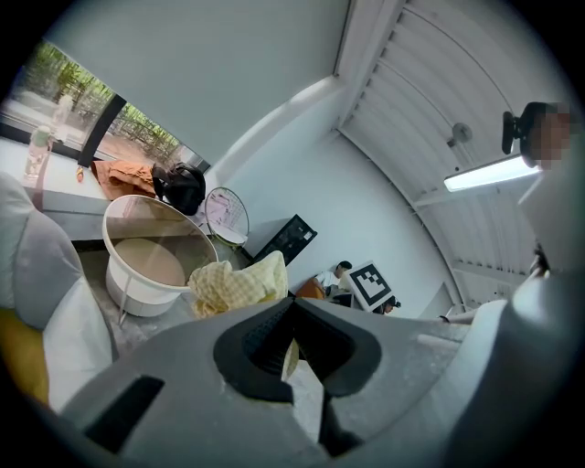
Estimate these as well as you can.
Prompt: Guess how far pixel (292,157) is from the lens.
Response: 190.2 centimeters

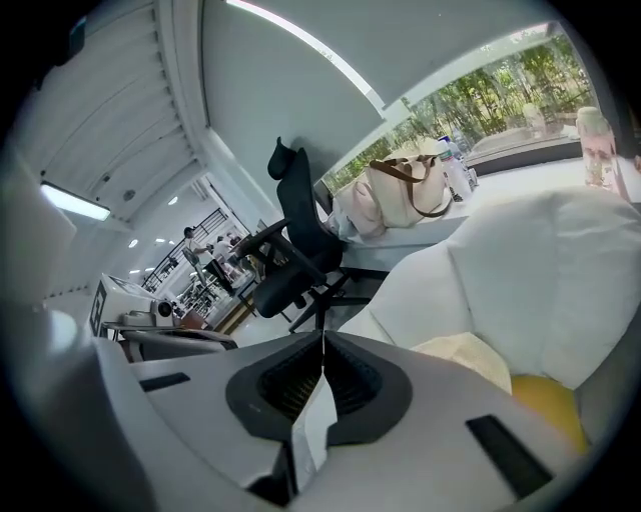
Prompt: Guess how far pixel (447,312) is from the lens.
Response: 26.2 centimeters

